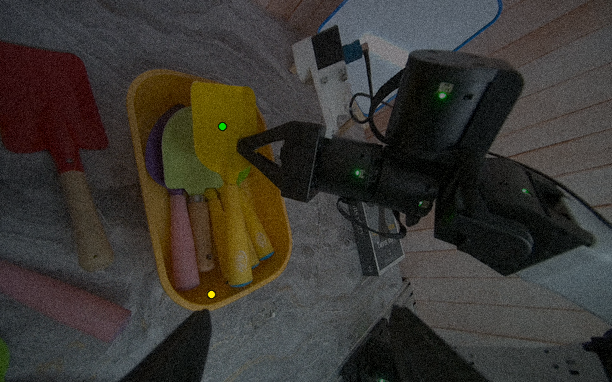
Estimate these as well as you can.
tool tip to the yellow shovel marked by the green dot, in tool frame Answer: 82 millimeters to the left, 47 millimeters up, 170 millimeters forward
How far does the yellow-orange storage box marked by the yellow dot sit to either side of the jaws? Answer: 95 millimeters to the left
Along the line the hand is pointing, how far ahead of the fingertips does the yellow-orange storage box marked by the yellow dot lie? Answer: 98 millimeters
